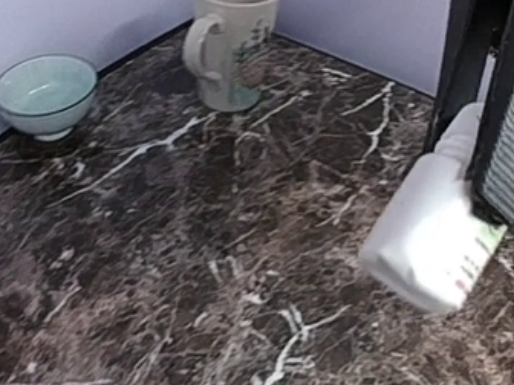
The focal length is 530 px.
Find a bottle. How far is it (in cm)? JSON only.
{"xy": [435, 248], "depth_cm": 12.0}
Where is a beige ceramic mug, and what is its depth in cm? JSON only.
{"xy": [233, 38], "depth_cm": 51.5}
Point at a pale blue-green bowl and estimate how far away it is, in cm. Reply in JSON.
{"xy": [45, 92], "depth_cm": 52.1}
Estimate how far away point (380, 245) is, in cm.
12.5
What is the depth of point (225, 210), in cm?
47.8
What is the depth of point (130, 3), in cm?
64.4
